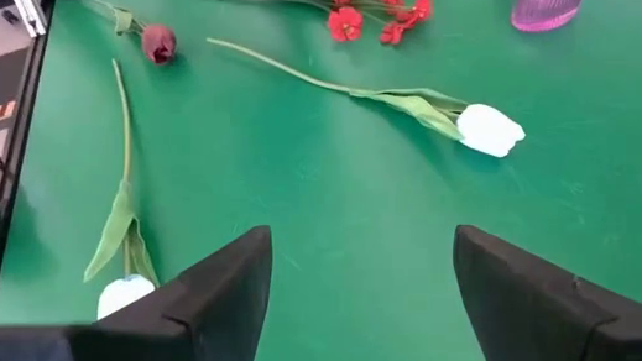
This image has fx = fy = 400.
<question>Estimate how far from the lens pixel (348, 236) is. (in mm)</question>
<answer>302mm.</answer>
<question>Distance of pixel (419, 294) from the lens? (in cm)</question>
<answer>27.0cm.</answer>
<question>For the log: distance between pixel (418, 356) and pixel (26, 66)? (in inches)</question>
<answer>22.1in.</answer>
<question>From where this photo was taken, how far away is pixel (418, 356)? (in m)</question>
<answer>0.250m.</answer>
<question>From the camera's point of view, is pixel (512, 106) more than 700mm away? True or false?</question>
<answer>False.</answer>
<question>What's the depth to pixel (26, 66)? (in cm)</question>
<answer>50.7cm.</answer>
